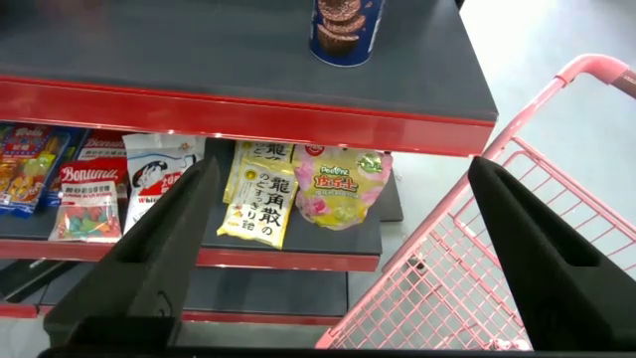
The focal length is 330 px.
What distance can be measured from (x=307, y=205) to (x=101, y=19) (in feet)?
1.399

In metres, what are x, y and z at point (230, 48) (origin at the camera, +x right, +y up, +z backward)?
(-0.084, 0.128, -0.317)

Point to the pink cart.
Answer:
[468,277]

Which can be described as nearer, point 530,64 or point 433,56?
point 433,56

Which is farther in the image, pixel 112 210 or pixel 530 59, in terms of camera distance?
pixel 530 59

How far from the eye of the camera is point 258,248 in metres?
0.642

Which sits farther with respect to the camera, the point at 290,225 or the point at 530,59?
the point at 530,59

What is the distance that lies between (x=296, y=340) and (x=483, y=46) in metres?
2.010

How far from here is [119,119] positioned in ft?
0.955

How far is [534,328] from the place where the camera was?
0.287 feet

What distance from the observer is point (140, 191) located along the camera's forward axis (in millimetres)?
641

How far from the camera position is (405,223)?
1327 millimetres

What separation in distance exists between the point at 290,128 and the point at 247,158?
43.5 centimetres

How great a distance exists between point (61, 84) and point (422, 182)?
1355 mm

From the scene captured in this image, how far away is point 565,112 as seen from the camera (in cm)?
182.5

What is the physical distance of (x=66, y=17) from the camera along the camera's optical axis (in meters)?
0.318

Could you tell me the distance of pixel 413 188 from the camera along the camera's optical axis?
1416 mm

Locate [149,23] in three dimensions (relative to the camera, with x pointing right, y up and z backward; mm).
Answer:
(-167, 157, -326)

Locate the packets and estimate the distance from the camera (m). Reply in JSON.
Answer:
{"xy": [263, 194], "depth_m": 0.677}
